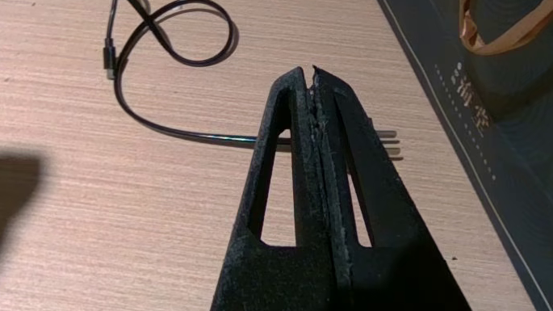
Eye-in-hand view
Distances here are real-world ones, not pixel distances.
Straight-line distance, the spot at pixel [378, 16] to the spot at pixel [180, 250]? Roughly 23.5 cm.
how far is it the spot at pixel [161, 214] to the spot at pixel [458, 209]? Roughly 17.0 cm.
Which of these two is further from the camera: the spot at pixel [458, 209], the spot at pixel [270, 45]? The spot at pixel [270, 45].
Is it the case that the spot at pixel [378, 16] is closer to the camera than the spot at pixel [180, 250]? No.
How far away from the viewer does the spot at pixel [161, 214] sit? Roughly 29.6 cm.
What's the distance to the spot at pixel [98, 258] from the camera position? Roughly 28.0 cm.
